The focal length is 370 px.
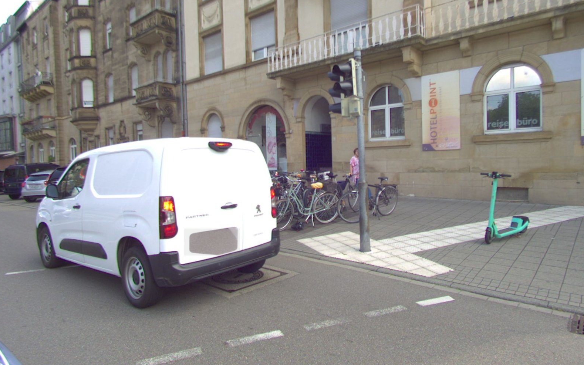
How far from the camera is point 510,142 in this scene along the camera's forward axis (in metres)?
9.64

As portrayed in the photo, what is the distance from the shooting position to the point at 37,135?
107 feet

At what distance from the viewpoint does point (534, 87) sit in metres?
9.42

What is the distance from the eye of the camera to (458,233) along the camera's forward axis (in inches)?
266

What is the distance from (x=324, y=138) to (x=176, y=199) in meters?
12.4

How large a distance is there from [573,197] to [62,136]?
35.4 m

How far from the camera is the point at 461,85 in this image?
409 inches

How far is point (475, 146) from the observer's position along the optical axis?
10.2m

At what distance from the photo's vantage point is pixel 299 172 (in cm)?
446

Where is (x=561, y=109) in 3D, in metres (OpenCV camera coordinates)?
(6.55, -1.72, 8.88)

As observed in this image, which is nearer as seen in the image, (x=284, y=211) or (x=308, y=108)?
(x=284, y=211)

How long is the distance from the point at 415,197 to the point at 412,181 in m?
0.54

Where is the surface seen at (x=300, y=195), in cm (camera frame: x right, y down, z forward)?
(10, 15, 441)

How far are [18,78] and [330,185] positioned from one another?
47734 mm

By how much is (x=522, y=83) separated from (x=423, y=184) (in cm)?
369

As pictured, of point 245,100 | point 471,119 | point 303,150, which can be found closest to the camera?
point 471,119

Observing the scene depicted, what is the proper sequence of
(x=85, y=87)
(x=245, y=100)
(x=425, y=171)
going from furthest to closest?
(x=85, y=87)
(x=245, y=100)
(x=425, y=171)

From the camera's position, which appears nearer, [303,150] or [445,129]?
[445,129]

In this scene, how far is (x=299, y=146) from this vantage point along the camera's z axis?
14461mm

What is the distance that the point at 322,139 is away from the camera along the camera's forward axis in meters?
15.3

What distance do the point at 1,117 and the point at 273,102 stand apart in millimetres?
47897

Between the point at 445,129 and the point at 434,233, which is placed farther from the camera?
the point at 445,129

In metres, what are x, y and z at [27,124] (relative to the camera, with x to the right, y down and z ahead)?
(-24.41, -5.19, 33.99)
